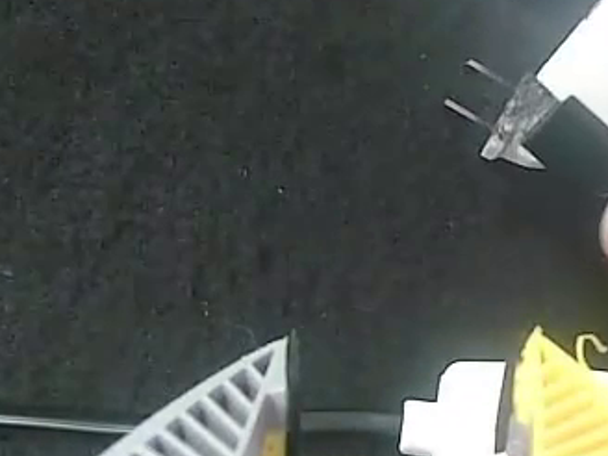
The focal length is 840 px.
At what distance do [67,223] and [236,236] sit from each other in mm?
39

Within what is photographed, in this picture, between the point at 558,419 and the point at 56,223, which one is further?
the point at 56,223

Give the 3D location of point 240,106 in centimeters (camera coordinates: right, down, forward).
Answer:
(-1.7, -3.2, 22.1)

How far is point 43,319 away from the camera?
194 mm

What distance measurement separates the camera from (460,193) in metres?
0.212

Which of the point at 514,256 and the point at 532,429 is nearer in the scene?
the point at 532,429

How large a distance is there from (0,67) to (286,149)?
76 mm

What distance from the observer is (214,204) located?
0.209m

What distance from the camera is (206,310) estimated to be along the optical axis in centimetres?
19.7

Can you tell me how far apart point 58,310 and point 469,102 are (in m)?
0.116

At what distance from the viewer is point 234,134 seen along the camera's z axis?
21.8 centimetres

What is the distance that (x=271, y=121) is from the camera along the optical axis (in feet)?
0.721

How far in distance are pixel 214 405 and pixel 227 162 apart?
0.116 m

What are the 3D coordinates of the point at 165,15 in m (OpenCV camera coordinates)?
(-0.037, -0.058, 0.233)

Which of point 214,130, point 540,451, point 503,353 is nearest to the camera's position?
point 540,451

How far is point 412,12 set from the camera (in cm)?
23.7

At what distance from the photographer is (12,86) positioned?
8.73 inches

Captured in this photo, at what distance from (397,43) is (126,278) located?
0.097 m

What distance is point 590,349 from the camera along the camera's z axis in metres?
0.195

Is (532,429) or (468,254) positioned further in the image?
(468,254)

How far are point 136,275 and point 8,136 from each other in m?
0.050

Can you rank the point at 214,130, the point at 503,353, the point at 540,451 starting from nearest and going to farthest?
the point at 540,451, the point at 503,353, the point at 214,130

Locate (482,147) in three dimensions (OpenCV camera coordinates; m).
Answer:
(0.047, -0.021, 0.218)
